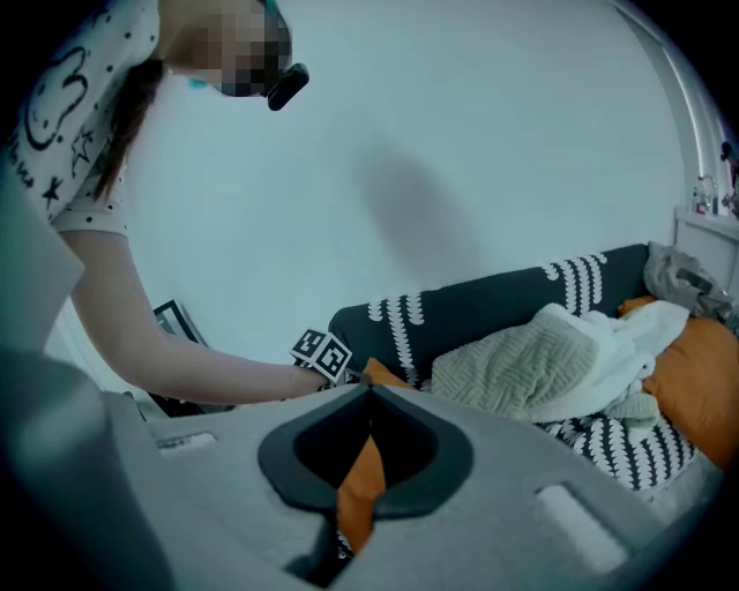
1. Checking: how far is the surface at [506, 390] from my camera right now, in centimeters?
Approx. 30.3 centimeters.
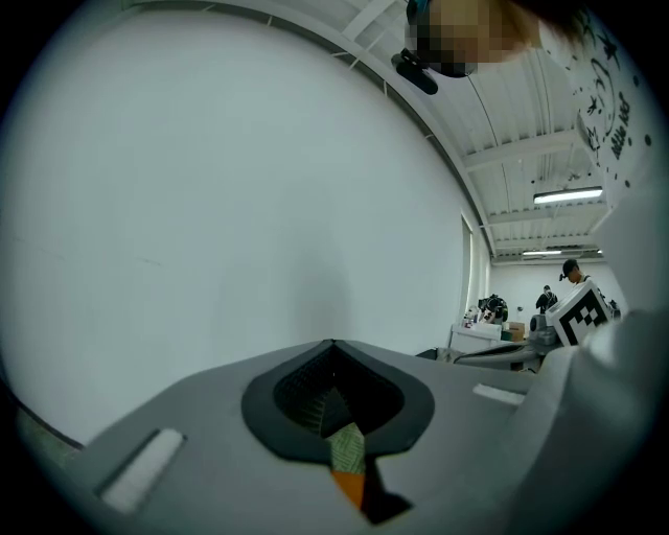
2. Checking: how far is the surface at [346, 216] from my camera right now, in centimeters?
Approx. 63.4 centimeters.
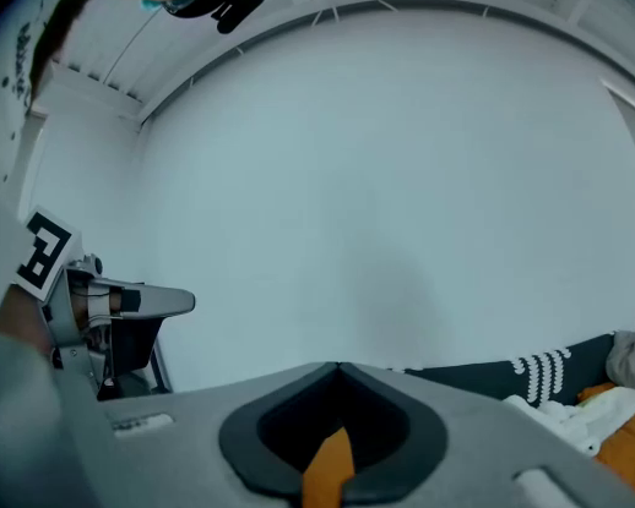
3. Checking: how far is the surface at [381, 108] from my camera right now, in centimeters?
Approx. 63.1 centimeters.
